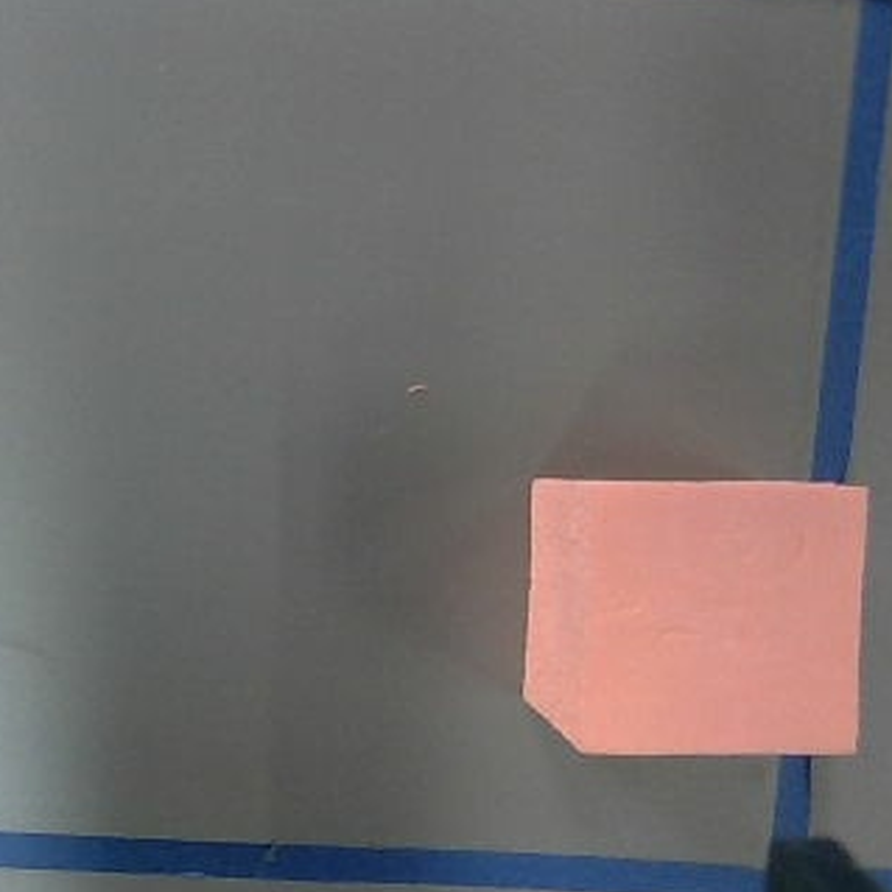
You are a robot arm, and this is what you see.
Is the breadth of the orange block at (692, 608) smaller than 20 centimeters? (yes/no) Yes.
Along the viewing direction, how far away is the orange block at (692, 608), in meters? 0.287
